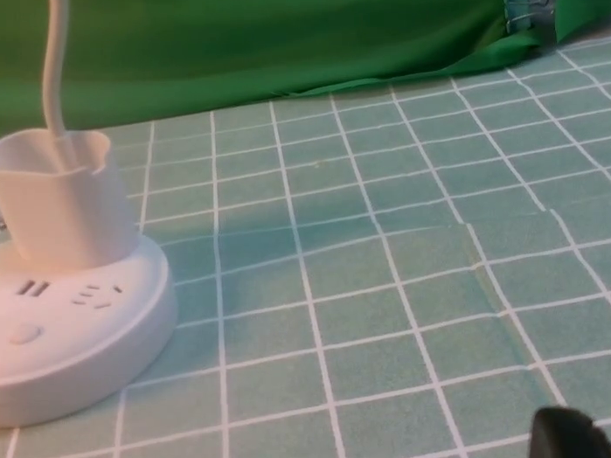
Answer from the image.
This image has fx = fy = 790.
Determine whether the point at 200,8 or the point at 402,285 is closer to the camera.
That's the point at 402,285.

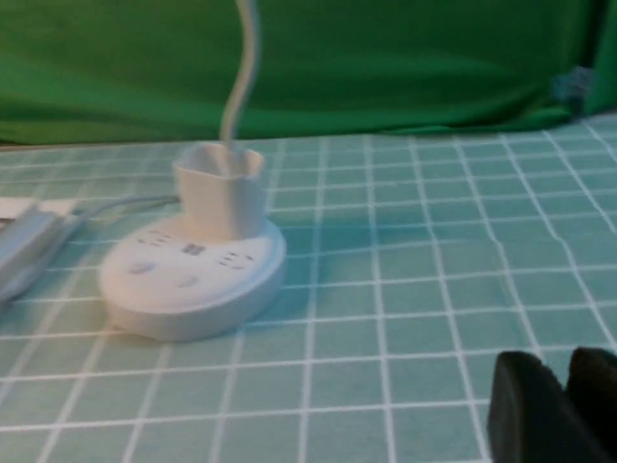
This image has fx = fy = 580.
Determine whether the point at 579,334 or the point at 347,65 is closer to the camera.
That's the point at 579,334.

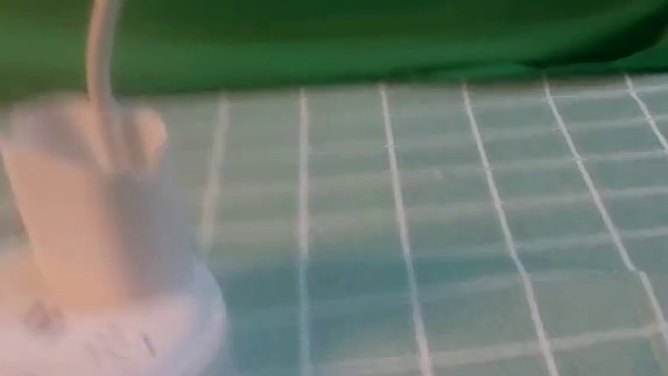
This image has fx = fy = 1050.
Determine whether the point at 624,277 or the point at 611,125 is closer to the camera.
That's the point at 624,277.

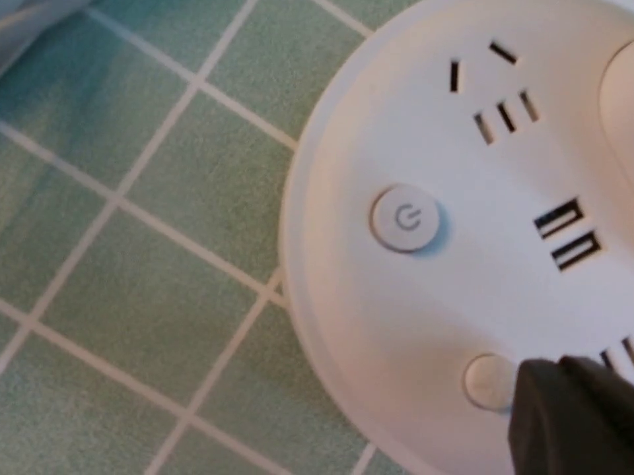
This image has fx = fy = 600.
Determine whether the point at 85,127 or the point at 458,260 is closer to the camera.
That's the point at 458,260.

